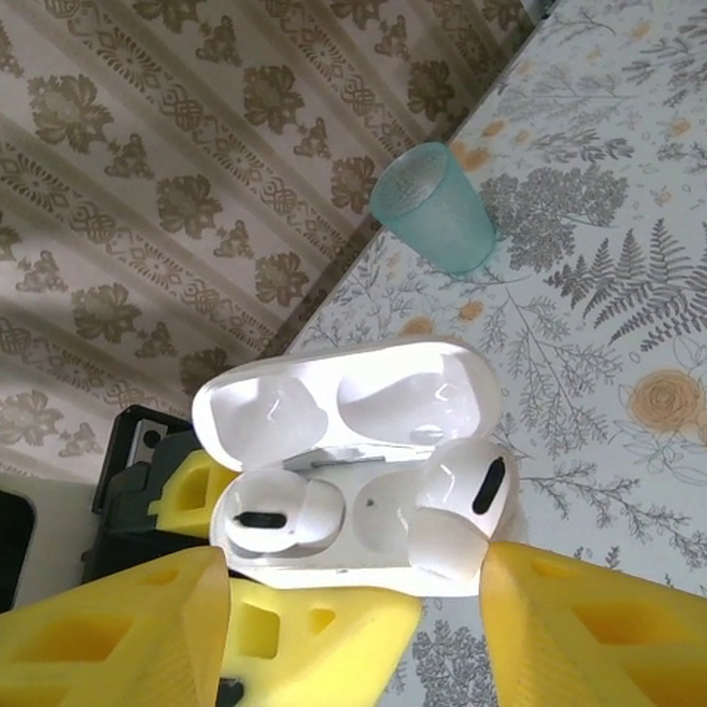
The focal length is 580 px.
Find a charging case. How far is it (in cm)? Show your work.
Position in the image: (314, 553)
Opposite edges: (346, 349), (346, 585)
Apparent size = 585 − 349 = 236 px
Physical size ≈ 4.4 cm
Depth = focal length × physical size / apparent size = 580 × 4.4 / 236 = 10.8 cm
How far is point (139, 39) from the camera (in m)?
0.519
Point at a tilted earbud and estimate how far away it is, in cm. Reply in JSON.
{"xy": [454, 508], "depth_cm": 9.6}
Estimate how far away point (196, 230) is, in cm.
61.3
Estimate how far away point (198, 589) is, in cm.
7.7
